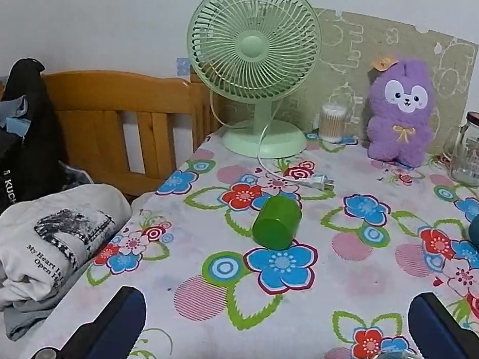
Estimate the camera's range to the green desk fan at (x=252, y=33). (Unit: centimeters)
43.8 cm or so.
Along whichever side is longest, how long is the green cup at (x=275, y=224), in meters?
Roughly 0.068 m at its longest.
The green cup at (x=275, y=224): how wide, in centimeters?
Best guess: 4.8 cm.
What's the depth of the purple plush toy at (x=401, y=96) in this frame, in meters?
It's roughly 0.573 m from the lens.
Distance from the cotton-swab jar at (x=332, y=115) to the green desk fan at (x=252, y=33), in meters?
Roughly 0.279 m in a straight line.
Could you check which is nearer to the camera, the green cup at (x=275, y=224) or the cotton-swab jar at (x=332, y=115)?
That's the green cup.
